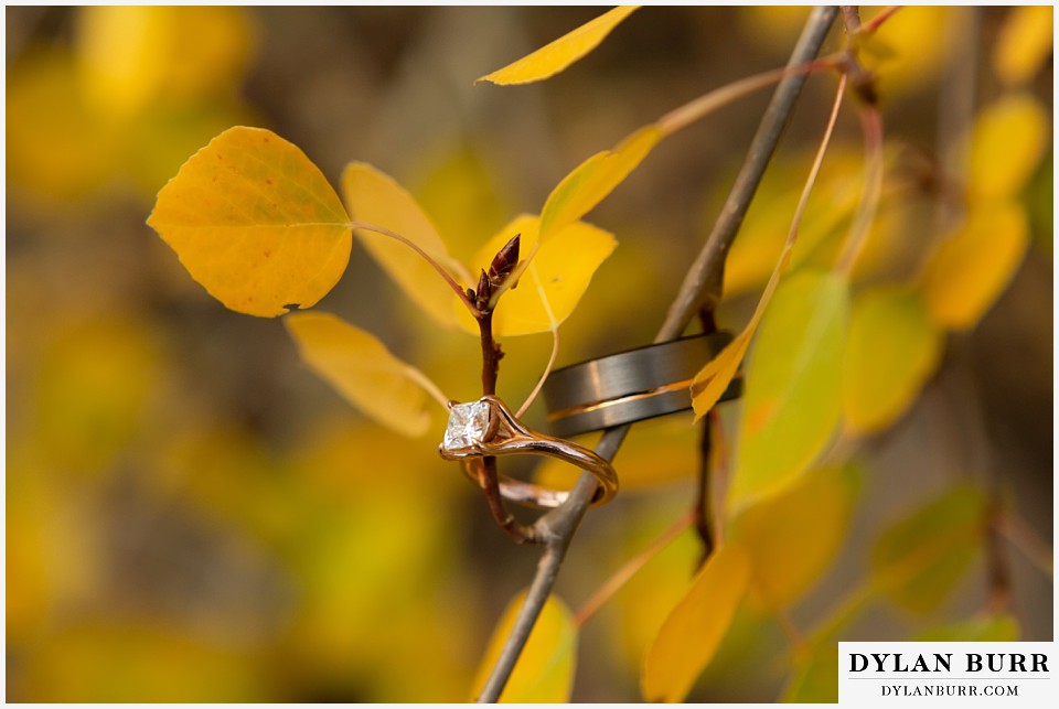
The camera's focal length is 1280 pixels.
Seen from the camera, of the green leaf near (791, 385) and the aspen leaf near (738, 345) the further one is the green leaf.
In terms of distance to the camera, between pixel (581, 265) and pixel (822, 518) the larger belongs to pixel (822, 518).
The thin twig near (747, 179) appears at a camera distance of 15 cm.
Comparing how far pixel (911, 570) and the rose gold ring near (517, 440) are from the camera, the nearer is the rose gold ring near (517, 440).
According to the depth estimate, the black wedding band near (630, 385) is 15 cm from the camera.
